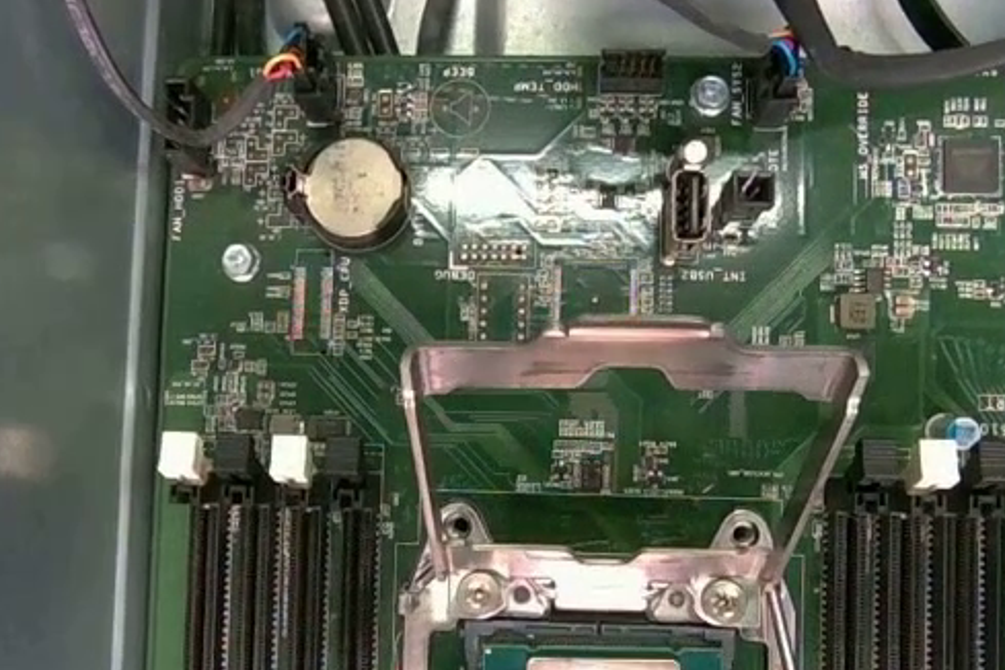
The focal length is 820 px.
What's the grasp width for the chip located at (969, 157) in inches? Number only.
0.4
